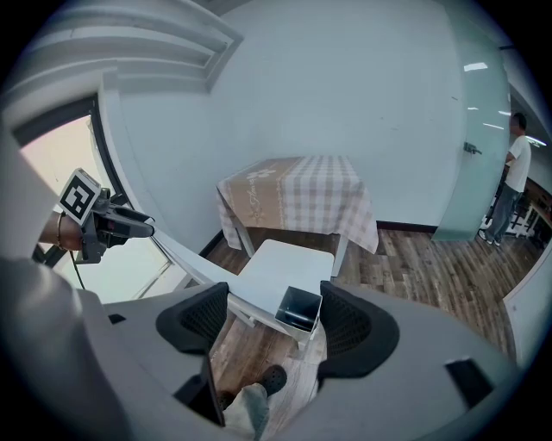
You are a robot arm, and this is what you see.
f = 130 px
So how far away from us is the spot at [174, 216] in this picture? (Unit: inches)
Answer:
From the viewpoint of this photo, the spot at [174, 216] is 36.0 in away.
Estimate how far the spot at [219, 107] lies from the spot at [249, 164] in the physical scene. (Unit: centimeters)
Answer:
A straight line from the spot at [249, 164] to the spot at [219, 107] would be 70.7 cm long.
